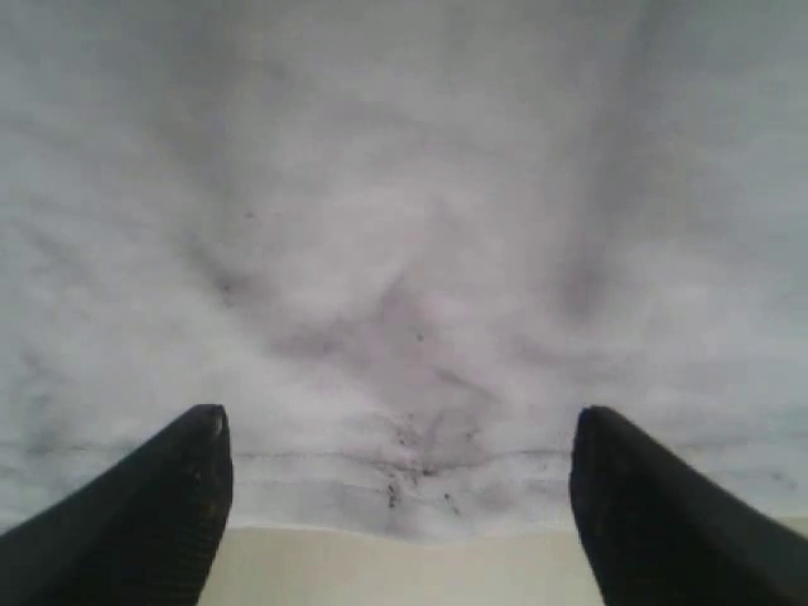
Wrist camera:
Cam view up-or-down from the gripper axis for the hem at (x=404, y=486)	down
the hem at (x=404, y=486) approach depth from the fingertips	2.8 cm
